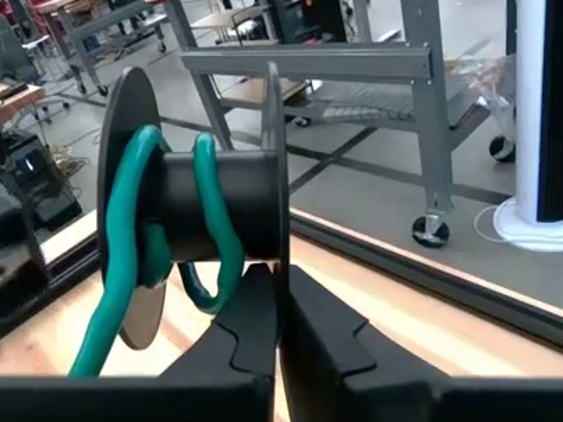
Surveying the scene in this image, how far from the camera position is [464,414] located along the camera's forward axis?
0.037m

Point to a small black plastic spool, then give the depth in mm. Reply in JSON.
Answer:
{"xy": [193, 201], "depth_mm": 114}

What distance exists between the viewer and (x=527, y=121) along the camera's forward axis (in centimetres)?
138.3

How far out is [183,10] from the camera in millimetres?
1963

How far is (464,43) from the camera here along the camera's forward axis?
10.532ft

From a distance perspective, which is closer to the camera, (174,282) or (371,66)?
(174,282)

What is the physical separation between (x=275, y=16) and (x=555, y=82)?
1139 millimetres

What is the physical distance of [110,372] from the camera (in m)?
0.497

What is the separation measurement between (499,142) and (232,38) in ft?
3.948

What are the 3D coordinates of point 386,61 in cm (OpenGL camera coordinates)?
(29.1, 41.9, -130.1)

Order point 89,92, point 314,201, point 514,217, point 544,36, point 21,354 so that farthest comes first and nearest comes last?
1. point 89,92
2. point 314,201
3. point 514,217
4. point 544,36
5. point 21,354

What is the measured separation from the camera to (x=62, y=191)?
103.00 inches

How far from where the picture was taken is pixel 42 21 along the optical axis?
176.21 inches

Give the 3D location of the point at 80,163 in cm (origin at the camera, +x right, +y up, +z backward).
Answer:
(-148.8, 35.0, -318.7)

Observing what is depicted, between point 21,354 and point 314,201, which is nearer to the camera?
point 21,354

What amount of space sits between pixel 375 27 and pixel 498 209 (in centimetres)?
214.3

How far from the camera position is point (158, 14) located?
16.868ft

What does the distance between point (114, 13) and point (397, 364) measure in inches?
200.83
